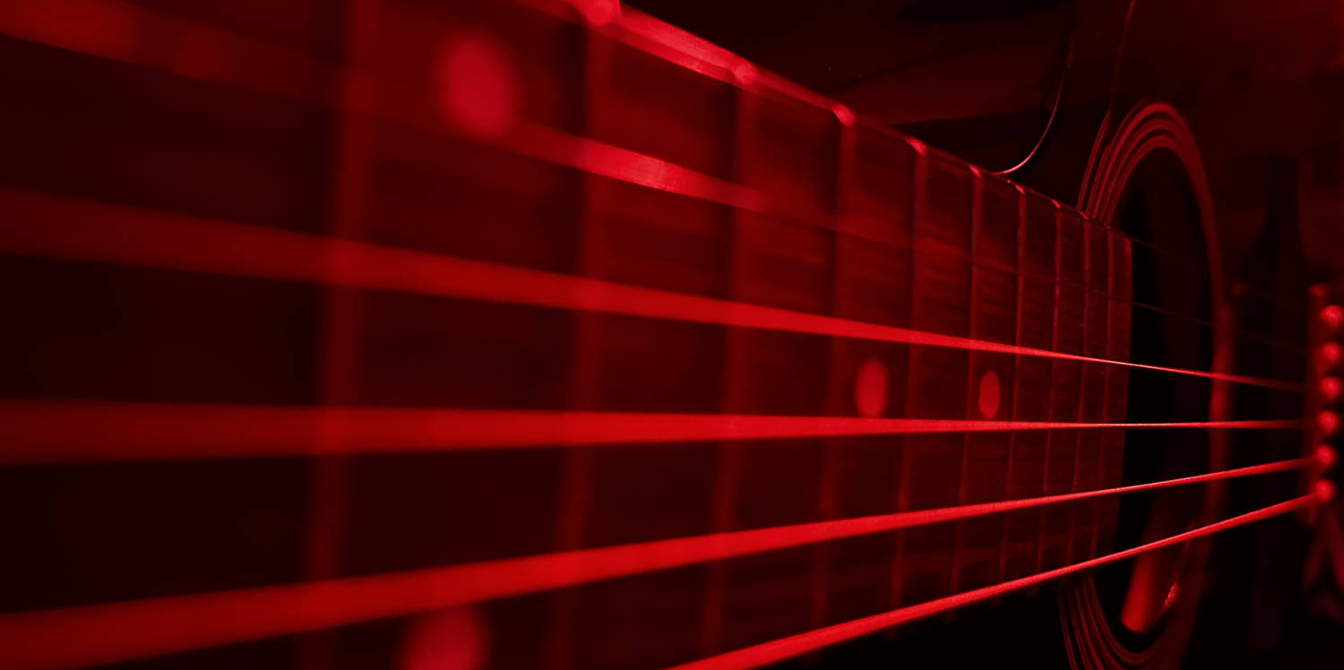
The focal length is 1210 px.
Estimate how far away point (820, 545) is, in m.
0.123
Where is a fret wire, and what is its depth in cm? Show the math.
Location: (731, 382)
Endpoints: (715, 648), (744, 93)
Apparent size = sqrt((744 - 715)^2 + (648 - 93)^2) = 556 px
Physical size: about 5.2 cm
Distance = focal length * physical size / apparent size = 1210 * 5.2 / 556 = 11.3 cm
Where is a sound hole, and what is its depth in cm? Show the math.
Location: (1161, 393)
Endpoints: (1150, 643), (1174, 156)
Apparent size = sqrt((1174 - 1150)^2 + (643 - 156)^2) = 488 px
Physical size: about 9.4 cm
Distance = focal length * physical size / apparent size = 1210 * 9.4 / 488 = 23.3 cm
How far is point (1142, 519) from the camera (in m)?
0.230
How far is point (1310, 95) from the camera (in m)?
0.307
